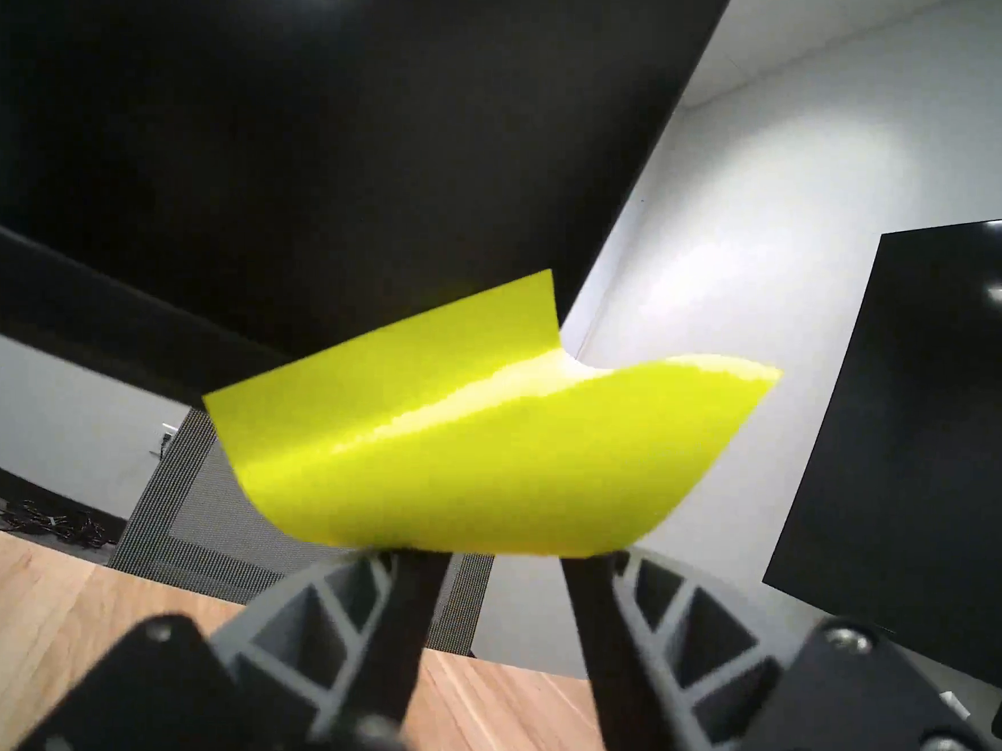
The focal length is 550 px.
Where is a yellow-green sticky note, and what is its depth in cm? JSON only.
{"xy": [475, 452], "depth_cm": 9.7}
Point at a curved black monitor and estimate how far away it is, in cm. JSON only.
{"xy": [257, 57], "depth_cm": 7.7}
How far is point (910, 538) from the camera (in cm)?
101.2
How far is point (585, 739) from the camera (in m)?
0.550
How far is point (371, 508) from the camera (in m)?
0.099
